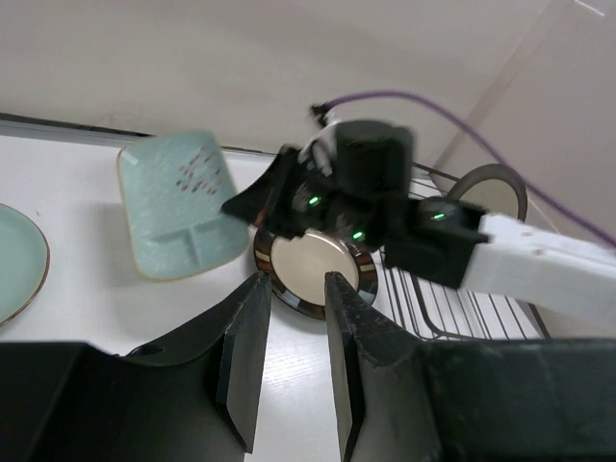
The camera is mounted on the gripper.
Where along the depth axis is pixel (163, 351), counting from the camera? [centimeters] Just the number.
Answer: 7.1
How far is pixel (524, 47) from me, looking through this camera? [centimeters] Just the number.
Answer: 81.0
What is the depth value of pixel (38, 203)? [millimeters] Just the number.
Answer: 497
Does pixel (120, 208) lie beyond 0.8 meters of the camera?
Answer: nope
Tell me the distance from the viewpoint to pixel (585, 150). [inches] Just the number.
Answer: 29.0
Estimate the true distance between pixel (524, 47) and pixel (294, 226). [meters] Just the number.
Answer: 0.738
